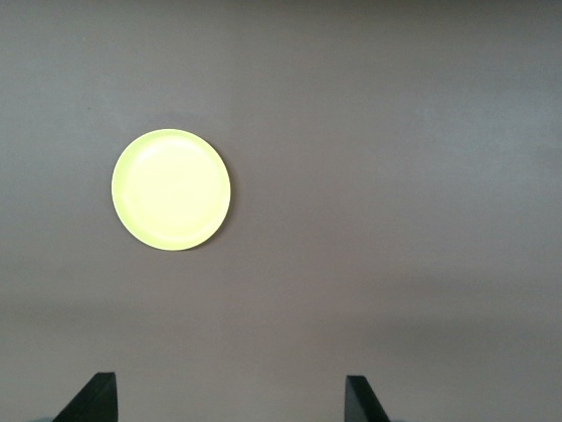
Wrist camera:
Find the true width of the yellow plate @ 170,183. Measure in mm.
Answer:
about 185 mm
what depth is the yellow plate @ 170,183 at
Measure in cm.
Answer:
about 60.9 cm
